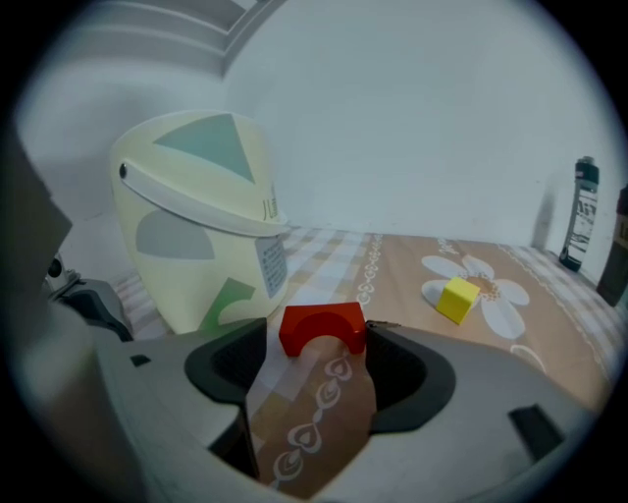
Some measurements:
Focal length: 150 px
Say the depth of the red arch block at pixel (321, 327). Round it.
Approximately 11 centimeters.
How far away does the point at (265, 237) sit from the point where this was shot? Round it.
13 centimeters from the camera.
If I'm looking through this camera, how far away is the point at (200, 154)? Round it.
Roughly 7 centimeters from the viewpoint.
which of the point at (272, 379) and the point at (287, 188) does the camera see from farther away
Farther: the point at (287, 188)
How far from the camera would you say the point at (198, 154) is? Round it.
That's 7 centimeters.
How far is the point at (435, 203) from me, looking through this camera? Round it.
The depth is 28 centimeters.
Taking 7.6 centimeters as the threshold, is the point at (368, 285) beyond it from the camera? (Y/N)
Y
